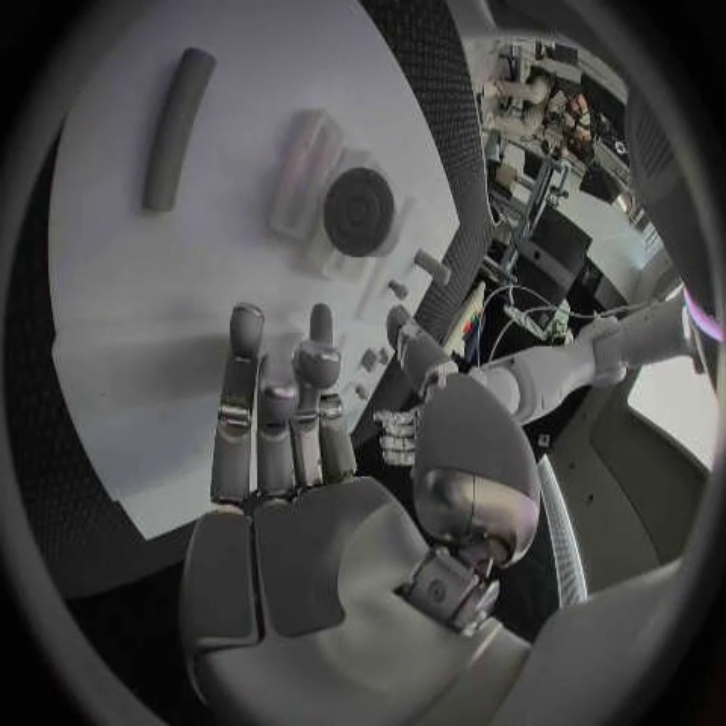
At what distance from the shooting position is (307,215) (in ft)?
0.318

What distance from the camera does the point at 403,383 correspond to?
52.8 centimetres

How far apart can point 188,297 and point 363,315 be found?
158 millimetres

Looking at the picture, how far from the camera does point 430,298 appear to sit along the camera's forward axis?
1.112 ft

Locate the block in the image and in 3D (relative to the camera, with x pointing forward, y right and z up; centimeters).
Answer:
(310,159), at (8.1, -2.3, 8.1)

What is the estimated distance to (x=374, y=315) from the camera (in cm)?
22.0

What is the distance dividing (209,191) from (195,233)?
17 mm

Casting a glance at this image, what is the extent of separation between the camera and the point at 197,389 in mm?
109

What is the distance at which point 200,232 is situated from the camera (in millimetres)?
70

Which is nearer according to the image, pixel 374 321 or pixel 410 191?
pixel 410 191

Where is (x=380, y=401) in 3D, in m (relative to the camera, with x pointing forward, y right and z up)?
(0.455, 0.052, -0.072)

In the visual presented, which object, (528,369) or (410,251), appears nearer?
(410,251)

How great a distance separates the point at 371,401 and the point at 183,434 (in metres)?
0.329

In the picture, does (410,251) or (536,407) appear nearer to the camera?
(410,251)

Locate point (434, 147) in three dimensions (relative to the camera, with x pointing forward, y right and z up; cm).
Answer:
(14.0, 7.1, 15.9)

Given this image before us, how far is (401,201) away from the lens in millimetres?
153

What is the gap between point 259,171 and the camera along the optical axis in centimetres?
7.4

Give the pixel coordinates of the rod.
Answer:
(177,127)

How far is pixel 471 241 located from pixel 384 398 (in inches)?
13.36
